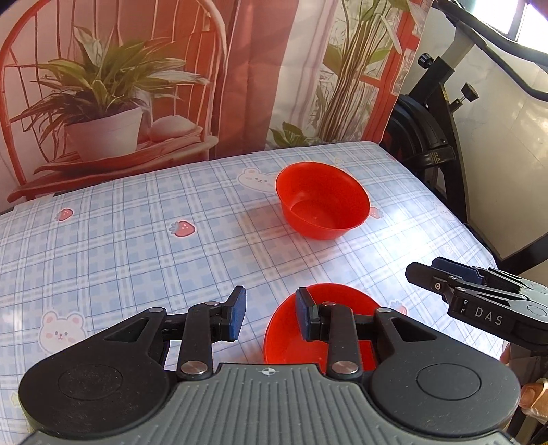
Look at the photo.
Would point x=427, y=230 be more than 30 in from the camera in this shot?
No.

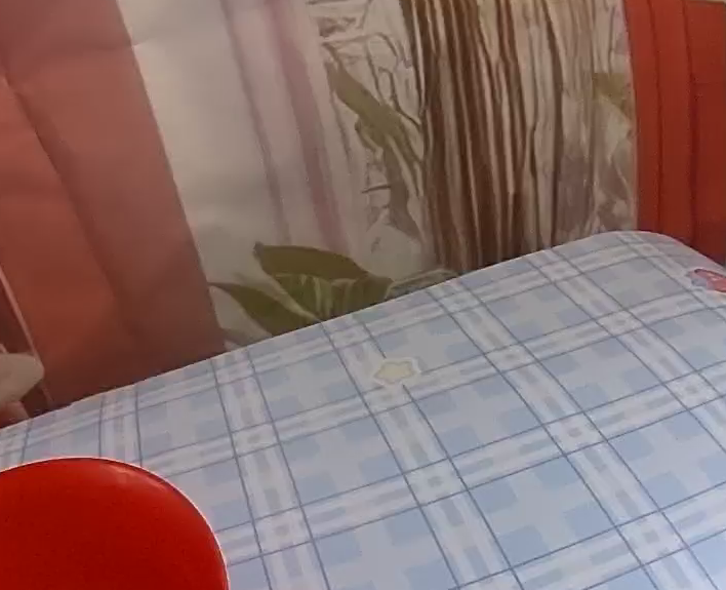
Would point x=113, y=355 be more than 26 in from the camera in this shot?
No.

